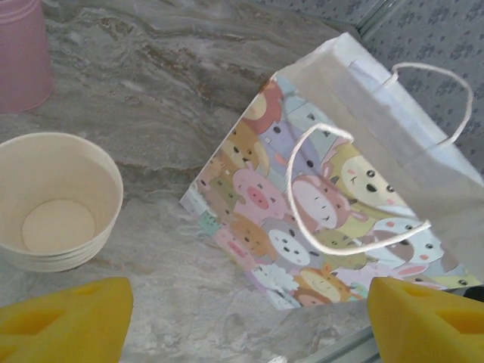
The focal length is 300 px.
- With pixel columns counted from the left edge, is the centre column minus the pink cup's column negative or positive?
= positive
- Were the pink cup dragged directly toward the gripper, would it drift left or right in this view?
= right
- Which side edge of the image is the bag at <335, 188> not close to, right or left?
= left
- Want the bag at <335, 188> closer to the image centre? Push it from which side, left or right?
= right
